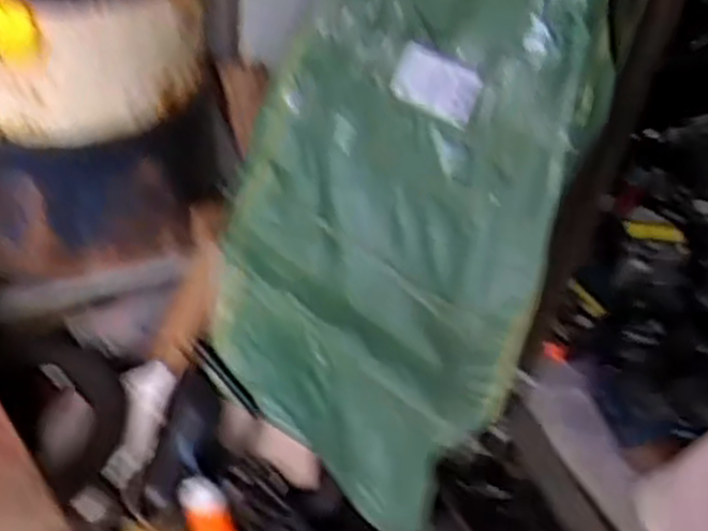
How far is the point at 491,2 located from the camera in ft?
4.048

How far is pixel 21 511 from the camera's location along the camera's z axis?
1.192 meters

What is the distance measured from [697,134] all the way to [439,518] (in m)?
1.459

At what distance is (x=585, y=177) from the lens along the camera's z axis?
1.490 metres

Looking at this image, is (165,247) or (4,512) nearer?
(4,512)

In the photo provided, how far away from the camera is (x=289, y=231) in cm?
144.0

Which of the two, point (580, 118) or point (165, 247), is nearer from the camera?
point (580, 118)

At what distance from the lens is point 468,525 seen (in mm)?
1532

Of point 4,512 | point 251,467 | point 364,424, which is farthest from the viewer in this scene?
point 251,467

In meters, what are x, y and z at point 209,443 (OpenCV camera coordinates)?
(-0.276, 0.343, 1.650)

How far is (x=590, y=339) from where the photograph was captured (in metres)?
1.781

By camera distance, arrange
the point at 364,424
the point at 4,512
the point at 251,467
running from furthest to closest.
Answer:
the point at 251,467, the point at 364,424, the point at 4,512

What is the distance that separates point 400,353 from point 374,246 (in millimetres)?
173

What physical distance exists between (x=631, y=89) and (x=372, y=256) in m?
0.494

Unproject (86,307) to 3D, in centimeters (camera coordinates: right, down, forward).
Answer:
(-52.5, 8.4, 172.8)

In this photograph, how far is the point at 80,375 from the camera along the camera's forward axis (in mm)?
1623

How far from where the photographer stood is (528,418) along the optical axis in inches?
65.57

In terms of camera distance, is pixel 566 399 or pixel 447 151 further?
pixel 566 399

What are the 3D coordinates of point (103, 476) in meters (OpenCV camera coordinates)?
(-0.448, 0.379, 1.548)

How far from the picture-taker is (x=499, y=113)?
1247 millimetres

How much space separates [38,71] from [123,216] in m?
0.326

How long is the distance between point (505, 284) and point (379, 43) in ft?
1.364

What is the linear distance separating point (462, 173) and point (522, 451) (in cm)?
66.3
